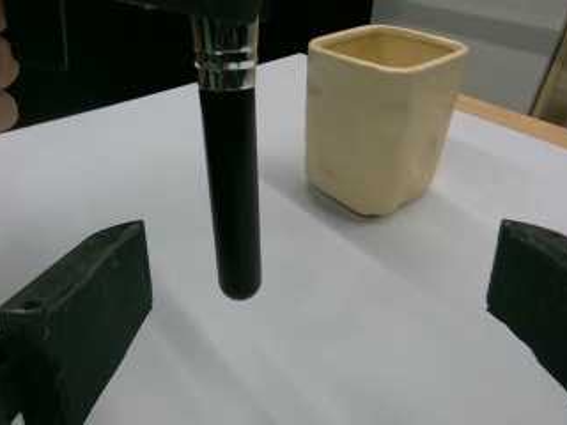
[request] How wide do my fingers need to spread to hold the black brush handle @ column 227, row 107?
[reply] ~1.5 centimetres.
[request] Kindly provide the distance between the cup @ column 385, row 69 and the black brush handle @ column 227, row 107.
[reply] ~13.1 centimetres.
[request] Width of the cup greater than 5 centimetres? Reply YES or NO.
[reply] YES.
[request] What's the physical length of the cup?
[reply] ~13.6 centimetres.
